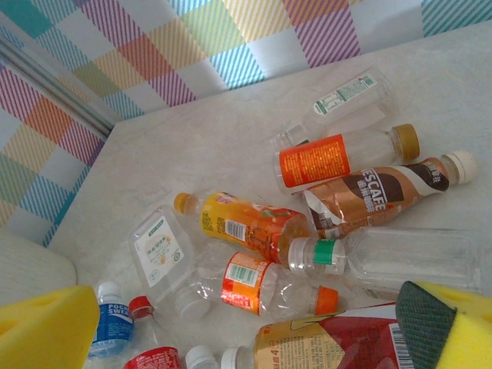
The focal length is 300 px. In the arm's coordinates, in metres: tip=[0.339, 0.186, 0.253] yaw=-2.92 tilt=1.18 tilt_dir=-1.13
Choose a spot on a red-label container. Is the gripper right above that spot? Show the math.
Red-label container: pixel (330, 342)
Going straight down, the gripper lands: below the picture
Offset right in the picture: about -0.020 m
Offset up in the picture: about 0.019 m
Picture right, in the arm's axes = (cos(yaw), sin(yaw)) = (cos(-2.92), sin(-2.92)) = (-0.976, -0.220)
Picture up, in the arm's axes = (-sin(yaw), cos(yaw)) = (0.220, -0.976)
Move = offset right * picture right + offset up * picture up = -0.020 * (-0.976, -0.220) + 0.019 * (0.220, -0.976) = (0.024, -0.014) m
New position = tip + move = (0.339, 0.186) + (0.024, -0.014) = (0.363, 0.172) m
Length of the move = sqrt(0.024^2 + (-0.014)^2) = 0.028 m
Lined up (within 0.02 m)? 0.028 >= 0.02, so no
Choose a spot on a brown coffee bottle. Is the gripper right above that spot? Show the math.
Brown coffee bottle: pixel (369, 196)
Going straight down, the gripper lands: below the picture
Offset right in the picture: about 0.039 m
Offset up in the picture: about 0.142 m
Picture right, in the arm's axes = (cos(yaw), sin(yaw)) = (cos(-2.92), sin(-2.92)) = (-0.976, -0.220)
Picture up, in the arm's axes = (-sin(yaw), cos(yaw)) = (0.220, -0.976)
Move = offset right * picture right + offset up * picture up = 0.039 * (-0.976, -0.220) + 0.142 * (0.220, -0.976) = (-0.007, -0.147) m
New position = tip + move = (0.339, 0.186) + (-0.007, -0.147) = (0.332, 0.039) m
Length of the move = sqrt((-0.007)^2 + (-0.147)^2) = 0.147 m
Lined up (within 0.02 m)? 0.147 >= 0.02, so no
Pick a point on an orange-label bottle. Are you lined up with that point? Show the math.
Orange-label bottle: pixel (327, 160)
Going straight down, the gripper lands: below the picture
Offset right in the picture: about 0.009 m
Offset up in the picture: about 0.200 m
Picture right, in the arm's axes = (cos(yaw), sin(yaw)) = (cos(-2.92), sin(-2.92)) = (-0.976, -0.220)
Picture up, in the arm's axes = (-sin(yaw), cos(yaw)) = (0.220, -0.976)
Move = offset right * picture right + offset up * picture up = 0.009 * (-0.976, -0.220) + 0.200 * (0.220, -0.976) = (0.035, -0.197) m
New position = tip + move = (0.339, 0.186) + (0.035, -0.197) = (0.374, -0.011) m
Length of the move = sqrt(0.035^2 + (-0.197)^2) = 0.200 m
Lined up (within 0.02 m)? 0.200 >= 0.02, so no
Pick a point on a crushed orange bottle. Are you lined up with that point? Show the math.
Crushed orange bottle: pixel (246, 223)
Going straight down, the gripper lands: below the picture
Offset right in the picture: about -0.093 m
Offset up in the picture: about 0.148 m
Picture right, in the arm's axes = (cos(yaw), sin(yaw)) = (cos(-2.92), sin(-2.92)) = (-0.976, -0.220)
Picture up, in the arm's axes = (-sin(yaw), cos(yaw)) = (0.220, -0.976)
Move = offset right * picture right + offset up * picture up = -0.093 * (-0.976, -0.220) + 0.148 * (0.220, -0.976) = (0.123, -0.124) m
New position = tip + move = (0.339, 0.186) + (0.123, -0.124) = (0.462, 0.062) m
Length of the move = sqrt(0.123^2 + (-0.124)^2) = 0.175 m
Lined up (within 0.02 m)? 0.175 >= 0.02, so no
